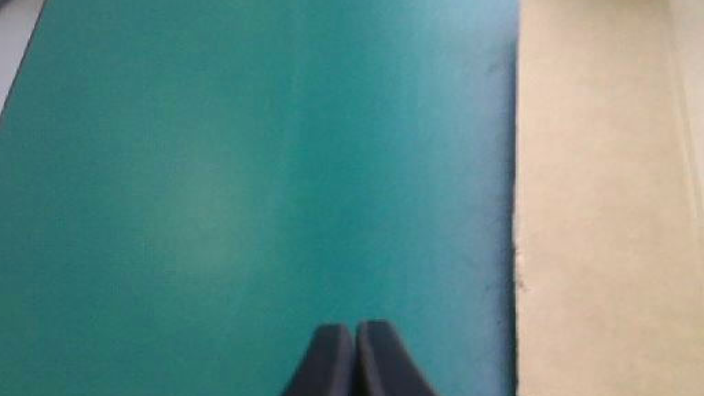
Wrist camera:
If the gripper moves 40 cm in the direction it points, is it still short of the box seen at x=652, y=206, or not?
No.
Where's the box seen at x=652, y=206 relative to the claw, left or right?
Right.
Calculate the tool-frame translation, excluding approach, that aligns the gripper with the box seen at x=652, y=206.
15.2 cm right and 5.5 cm down.
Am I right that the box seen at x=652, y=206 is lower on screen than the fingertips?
No.
